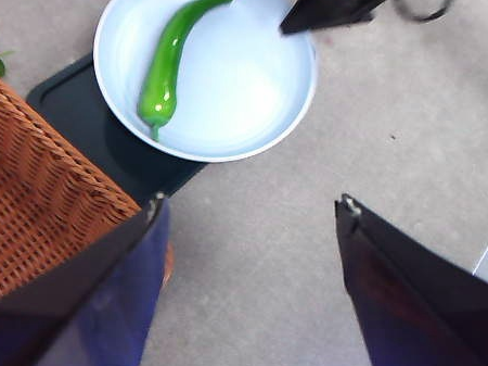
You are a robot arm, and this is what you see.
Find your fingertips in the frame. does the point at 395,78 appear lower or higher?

higher

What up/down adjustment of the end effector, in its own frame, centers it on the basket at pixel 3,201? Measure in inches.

5.1 inches down

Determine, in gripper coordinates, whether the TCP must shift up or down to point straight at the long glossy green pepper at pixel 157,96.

down

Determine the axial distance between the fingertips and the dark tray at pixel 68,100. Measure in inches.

12.5 inches

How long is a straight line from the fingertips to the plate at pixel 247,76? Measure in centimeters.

37.0 centimeters

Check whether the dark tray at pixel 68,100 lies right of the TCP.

no

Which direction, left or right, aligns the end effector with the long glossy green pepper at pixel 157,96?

left

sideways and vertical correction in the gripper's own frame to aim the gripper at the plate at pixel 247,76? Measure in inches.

0.3 inches left / 2.7 inches down

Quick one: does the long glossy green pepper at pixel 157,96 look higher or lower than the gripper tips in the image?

higher

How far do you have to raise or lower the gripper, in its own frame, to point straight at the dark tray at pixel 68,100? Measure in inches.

3.1 inches down

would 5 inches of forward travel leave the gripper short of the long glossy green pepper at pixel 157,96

yes

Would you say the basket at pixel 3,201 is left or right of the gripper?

left

